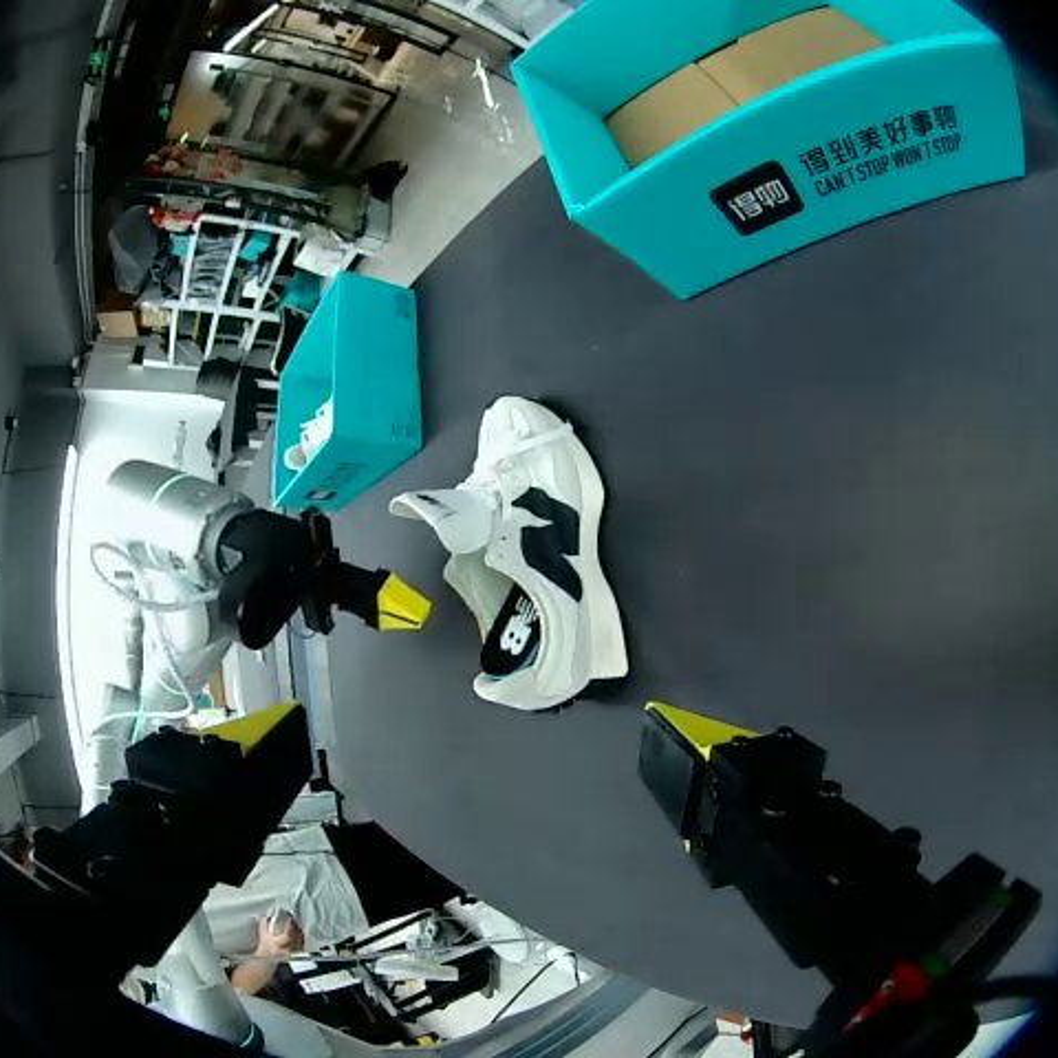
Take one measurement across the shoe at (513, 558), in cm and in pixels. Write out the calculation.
Physical span ≈ 13.6 cm
Edges: (453, 587), (599, 519)
Span in the image = √((599 − 453)² + (587 − 519)²) = 161 px
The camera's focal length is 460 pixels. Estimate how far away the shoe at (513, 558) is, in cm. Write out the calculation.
Distance = focal length × physical span / span in the image = 460 × 13.6 / 161 = 38.9 cm
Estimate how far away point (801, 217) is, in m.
0.197
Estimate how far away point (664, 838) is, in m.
0.316
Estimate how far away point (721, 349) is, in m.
0.297
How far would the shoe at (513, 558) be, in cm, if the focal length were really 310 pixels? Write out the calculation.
Distance = focal length × physical span / span in the image = 310 × 13.6 / 161 = 26.2 cm
